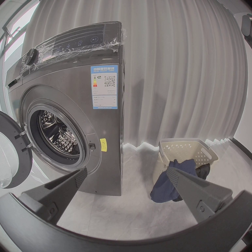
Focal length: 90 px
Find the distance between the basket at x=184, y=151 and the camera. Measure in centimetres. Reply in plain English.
From the lens, the basket at x=184, y=151 is about 59.4 centimetres away.
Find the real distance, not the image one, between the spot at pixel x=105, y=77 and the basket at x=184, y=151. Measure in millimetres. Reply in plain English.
Measured in 3D, the distance from the spot at pixel x=105, y=77 to the basket at x=184, y=151 is 737 millimetres.
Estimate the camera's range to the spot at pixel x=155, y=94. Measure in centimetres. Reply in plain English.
From the viewpoint of this photo, the spot at pixel x=155, y=94 is 78.6 centimetres away.
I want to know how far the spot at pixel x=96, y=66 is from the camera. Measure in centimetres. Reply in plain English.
The spot at pixel x=96, y=66 lies at roughly 17.3 centimetres from the camera.
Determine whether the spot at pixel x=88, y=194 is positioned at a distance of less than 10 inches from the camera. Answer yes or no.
no
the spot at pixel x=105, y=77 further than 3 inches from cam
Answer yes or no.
yes
